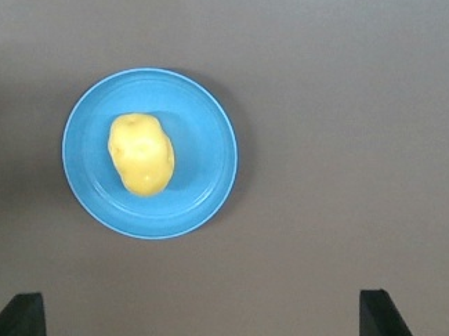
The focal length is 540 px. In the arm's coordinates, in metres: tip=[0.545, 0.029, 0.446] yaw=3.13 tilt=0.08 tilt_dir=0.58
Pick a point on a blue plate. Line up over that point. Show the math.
Blue plate: pixel (208, 173)
Spot straight below the gripper: (250, 96)
Offset right in the image ≈ -0.049 m
Offset up in the image ≈ -0.087 m
Image right, in the arm's axes = (cos(yaw), sin(yaw)) = (cos(3.13), sin(3.13)) = (-1.000, 0.012)
Image up, in the arm's axes = (-sin(yaw), cos(yaw)) = (-0.012, -1.000)
Move = offset right · image right + offset up · image up = -0.049 · (-1.000, 0.012) + (-0.087) · (-0.012, -1.000) = (0.050, 0.086) m
Goal = tip + move = (0.545, 0.029) + (0.050, 0.086) = (0.595, 0.115) m
Length of the move = √(0.050² + 0.086²) = 0.099 m
Lined up already (within 0.02 m)? 0.099 ≥ 0.02, so no
